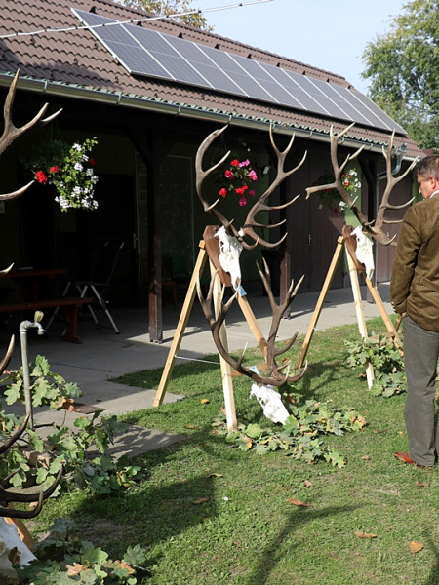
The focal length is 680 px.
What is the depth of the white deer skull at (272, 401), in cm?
534.8
